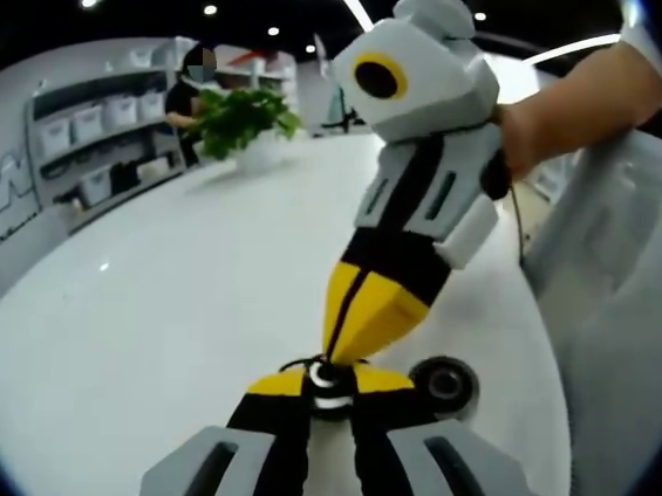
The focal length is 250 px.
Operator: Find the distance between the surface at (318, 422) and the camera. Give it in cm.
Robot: Looks like 11.1 cm.
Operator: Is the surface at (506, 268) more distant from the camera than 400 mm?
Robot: no
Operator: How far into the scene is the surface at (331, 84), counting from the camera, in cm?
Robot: Approximately 412.9 cm.
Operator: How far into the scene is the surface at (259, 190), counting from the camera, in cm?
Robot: It's roughly 53.5 cm from the lens.
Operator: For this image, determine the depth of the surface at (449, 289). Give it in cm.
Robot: Approximately 19.4 cm.
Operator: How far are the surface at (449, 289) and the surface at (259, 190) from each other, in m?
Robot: That's roughly 0.460 m.
